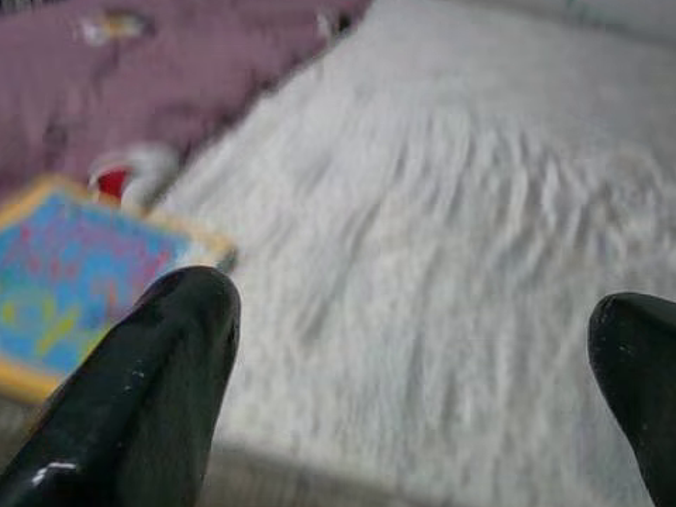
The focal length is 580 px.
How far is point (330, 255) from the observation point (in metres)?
0.508

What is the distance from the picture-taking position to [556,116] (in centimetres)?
85.4

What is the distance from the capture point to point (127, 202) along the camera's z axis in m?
0.510

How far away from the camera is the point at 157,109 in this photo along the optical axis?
625mm

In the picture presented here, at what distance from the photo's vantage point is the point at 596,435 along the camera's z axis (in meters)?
0.371

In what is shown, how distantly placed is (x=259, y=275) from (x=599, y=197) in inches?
16.61

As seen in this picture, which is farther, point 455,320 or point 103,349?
point 455,320

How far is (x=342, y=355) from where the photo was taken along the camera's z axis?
0.413 m

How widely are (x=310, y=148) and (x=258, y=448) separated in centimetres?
40.2

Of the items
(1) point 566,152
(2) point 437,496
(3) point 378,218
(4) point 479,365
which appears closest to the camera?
(2) point 437,496

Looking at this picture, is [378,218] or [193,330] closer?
[193,330]

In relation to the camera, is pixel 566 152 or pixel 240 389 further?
pixel 566 152

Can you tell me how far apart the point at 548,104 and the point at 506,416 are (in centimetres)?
65.3

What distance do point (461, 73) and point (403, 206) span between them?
0.467 metres

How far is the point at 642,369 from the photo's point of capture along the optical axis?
0.268 feet

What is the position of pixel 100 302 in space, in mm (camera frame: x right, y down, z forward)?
(-165, 34, 414)

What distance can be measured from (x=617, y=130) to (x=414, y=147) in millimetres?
358

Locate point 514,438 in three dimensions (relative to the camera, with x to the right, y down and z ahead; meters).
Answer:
(0.116, 0.122, 0.366)

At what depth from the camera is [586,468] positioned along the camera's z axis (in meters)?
0.350

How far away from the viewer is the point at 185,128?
2.031 ft

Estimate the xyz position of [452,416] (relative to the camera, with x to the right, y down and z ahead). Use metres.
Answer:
(0.077, 0.110, 0.377)

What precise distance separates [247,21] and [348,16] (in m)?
0.232

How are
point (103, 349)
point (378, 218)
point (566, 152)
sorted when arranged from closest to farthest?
point (103, 349), point (378, 218), point (566, 152)
